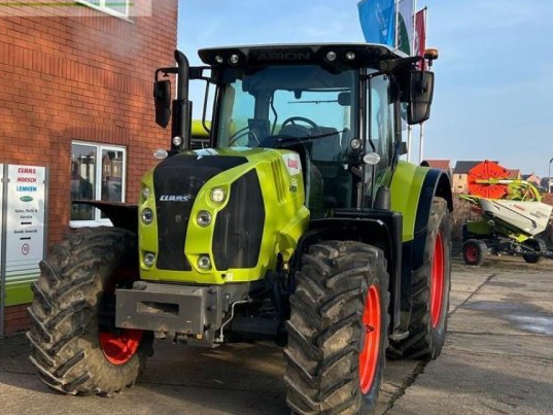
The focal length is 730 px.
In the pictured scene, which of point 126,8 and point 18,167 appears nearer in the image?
point 18,167

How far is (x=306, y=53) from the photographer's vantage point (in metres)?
5.74

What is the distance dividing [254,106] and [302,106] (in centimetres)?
41

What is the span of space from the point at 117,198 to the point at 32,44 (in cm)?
224

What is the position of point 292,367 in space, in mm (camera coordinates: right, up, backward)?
(100, -968, -4421)

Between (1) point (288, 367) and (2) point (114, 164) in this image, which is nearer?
(1) point (288, 367)

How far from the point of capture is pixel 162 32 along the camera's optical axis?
10.2 metres

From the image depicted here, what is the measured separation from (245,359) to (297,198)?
6.42 ft

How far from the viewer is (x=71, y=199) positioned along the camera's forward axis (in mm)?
8801

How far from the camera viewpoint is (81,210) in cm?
902

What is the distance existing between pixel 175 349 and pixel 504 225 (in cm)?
1326

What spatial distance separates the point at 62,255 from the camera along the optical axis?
5.09m

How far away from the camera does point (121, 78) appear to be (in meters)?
9.43

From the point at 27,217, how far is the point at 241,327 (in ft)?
13.5

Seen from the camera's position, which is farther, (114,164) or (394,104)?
(114,164)

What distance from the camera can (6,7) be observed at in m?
7.81

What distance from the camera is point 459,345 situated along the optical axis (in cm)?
775

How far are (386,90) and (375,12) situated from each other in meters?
10.1

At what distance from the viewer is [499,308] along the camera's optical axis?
10.8m

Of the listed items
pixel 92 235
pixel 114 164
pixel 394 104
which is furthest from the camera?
pixel 114 164

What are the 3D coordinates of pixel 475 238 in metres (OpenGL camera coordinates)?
(5.27, -0.82, -19.33)

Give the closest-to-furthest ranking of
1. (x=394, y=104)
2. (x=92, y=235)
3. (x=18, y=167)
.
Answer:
(x=92, y=235) < (x=394, y=104) < (x=18, y=167)

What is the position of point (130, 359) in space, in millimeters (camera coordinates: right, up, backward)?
(-1093, -1140, -5472)
